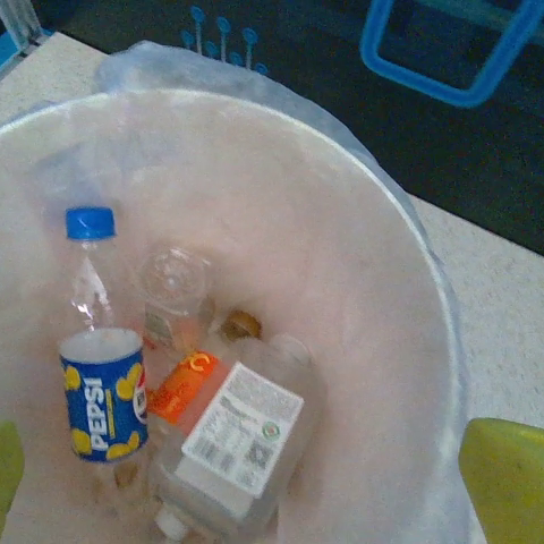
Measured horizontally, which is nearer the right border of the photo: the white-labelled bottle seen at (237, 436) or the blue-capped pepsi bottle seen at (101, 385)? The white-labelled bottle
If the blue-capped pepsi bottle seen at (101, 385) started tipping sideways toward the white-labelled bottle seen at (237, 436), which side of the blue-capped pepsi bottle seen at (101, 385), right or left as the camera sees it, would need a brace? Right
